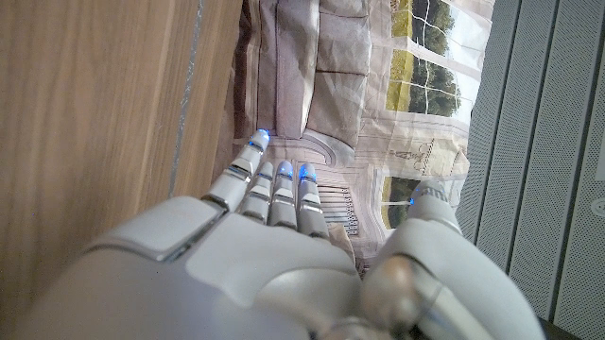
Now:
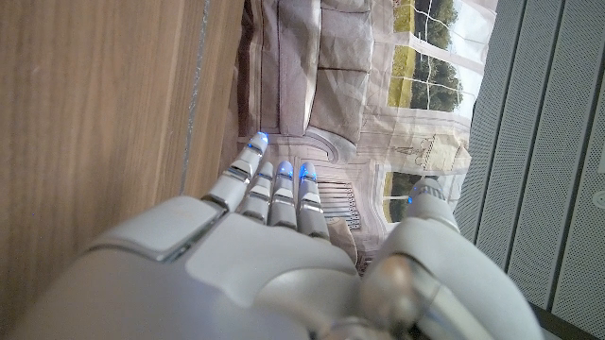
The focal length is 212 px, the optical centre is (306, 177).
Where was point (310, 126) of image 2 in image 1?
[307, 128]
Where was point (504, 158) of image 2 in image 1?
[503, 162]
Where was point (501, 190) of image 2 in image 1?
[500, 194]
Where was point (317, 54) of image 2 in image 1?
[315, 57]
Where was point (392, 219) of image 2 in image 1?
[391, 225]
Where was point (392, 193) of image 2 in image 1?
[391, 198]
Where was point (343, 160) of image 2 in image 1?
[341, 163]
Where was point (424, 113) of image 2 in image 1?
[423, 118]
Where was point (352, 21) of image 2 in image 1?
[350, 25]
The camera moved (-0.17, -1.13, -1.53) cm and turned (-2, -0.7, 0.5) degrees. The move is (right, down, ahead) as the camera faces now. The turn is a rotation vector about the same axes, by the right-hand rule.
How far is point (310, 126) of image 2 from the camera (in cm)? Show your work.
Same point in image 1: (307, 128)
Lens distortion: small
Without the rotation = (307, 128) rotated by (2, 0.7, -0.5) degrees = (309, 120)
Parallax in y = 120 - 126 = -6 px, too small to triangulate
Depth by eye ≈ 61.9 cm
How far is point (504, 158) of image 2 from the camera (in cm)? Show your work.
Same point in image 1: (503, 162)
Lens distortion: small
Without the rotation = (503, 162) rotated by (2, 0.7, -0.5) degrees = (508, 153)
Parallax in y = 153 - 158 = -5 px, too small to triangulate
Depth by eye ≈ 126.7 cm
